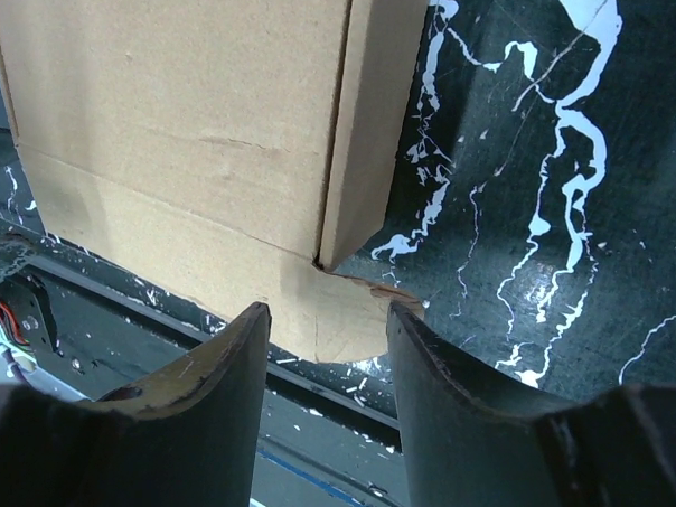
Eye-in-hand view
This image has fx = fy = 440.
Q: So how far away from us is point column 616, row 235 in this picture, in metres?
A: 0.151 metres
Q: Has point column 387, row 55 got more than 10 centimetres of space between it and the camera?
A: yes
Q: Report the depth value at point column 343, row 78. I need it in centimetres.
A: 12.2 centimetres
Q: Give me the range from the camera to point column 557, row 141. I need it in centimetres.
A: 14.9 centimetres
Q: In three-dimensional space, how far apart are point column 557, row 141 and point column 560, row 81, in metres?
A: 0.019 metres
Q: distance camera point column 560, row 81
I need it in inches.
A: 5.6 inches
